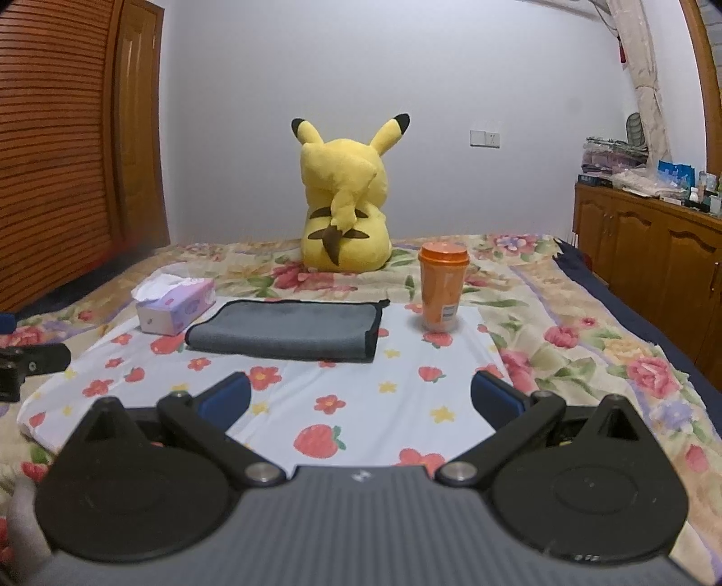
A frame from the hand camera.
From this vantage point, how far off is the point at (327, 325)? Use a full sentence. The z-distance from the camera to the point at (327, 325) is 1.8 feet.
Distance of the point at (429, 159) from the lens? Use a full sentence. The camera's distance to the point at (429, 159) comes out to 5.5 feet.
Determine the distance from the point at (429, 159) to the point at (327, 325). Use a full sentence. distance from the point at (429, 159) to the point at (327, 325) is roughly 4.7 feet
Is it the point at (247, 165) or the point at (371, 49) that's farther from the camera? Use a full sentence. Looking at the point at (247, 165) and the point at (371, 49), the one further back is the point at (247, 165).
